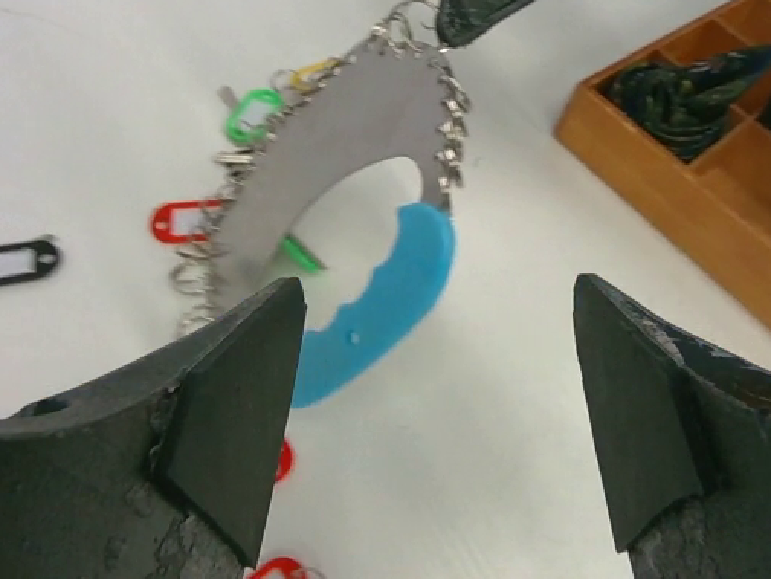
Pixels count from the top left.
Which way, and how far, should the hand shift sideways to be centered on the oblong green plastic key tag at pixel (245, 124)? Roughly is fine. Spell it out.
left: twelve centimetres
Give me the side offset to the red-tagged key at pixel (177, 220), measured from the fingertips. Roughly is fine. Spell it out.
left: fourteen centimetres
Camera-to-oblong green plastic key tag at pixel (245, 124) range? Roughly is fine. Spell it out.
thirty-six centimetres
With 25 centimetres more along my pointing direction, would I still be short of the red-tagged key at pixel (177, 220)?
no
